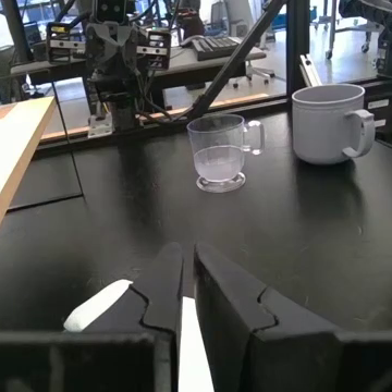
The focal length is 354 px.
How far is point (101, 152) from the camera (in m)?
0.671
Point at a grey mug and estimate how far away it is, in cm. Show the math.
Location: (329, 122)
Endpoints: (292, 124), (375, 124)
Apparent span = 375 − 292 = 83 px
True span ≈ 9.9 cm
Distance from the camera = focal length × true span ÷ apparent span = 354 × 9.9 ÷ 83 = 42.2 cm
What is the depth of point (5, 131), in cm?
33.8
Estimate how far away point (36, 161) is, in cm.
69.1
